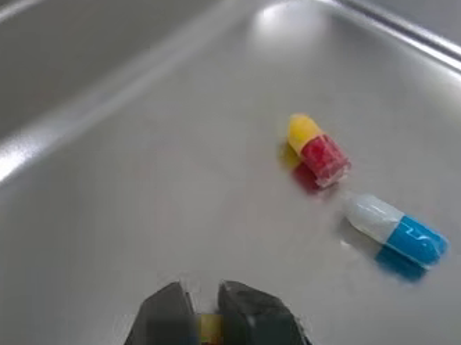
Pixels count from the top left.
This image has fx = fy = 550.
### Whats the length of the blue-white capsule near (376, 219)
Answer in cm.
roughly 2.2 centimeters

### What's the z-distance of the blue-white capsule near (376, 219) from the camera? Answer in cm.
roughly 11.8 centimeters

